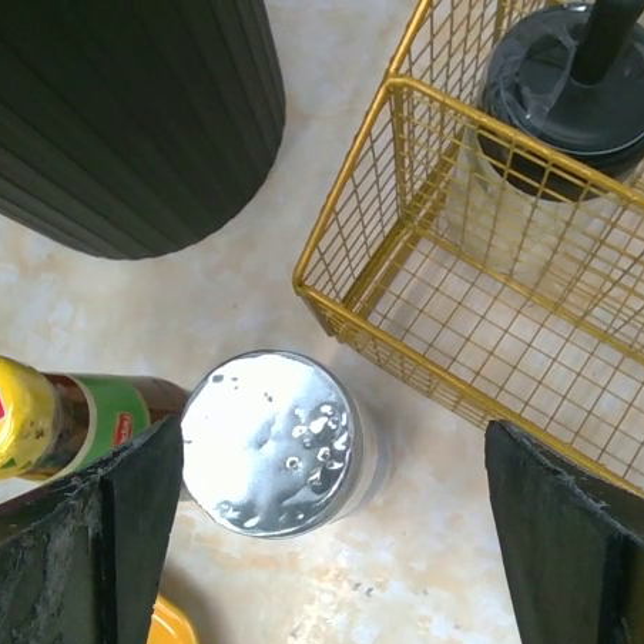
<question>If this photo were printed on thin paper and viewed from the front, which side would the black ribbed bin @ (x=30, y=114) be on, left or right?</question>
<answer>left</answer>
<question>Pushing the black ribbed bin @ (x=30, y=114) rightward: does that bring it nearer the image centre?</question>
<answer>yes</answer>
